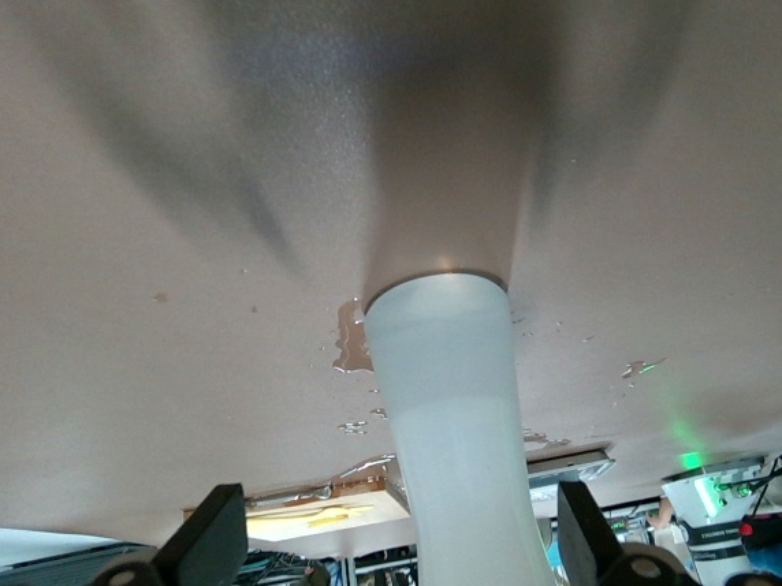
Prompt: Please state the horizontal and vertical adjustment that aligns the gripper's axis with the pale bottle at (446, 417). Measure in centimeters. Format: JSON Count left and down as positive.
Response: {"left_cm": -1.5, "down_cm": -0.6}

Prompt: Would the pale bottle at (446, 417) remain out ahead of the end effector after it moves 7 centimetres forward? Format: JSON
Response: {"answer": false}

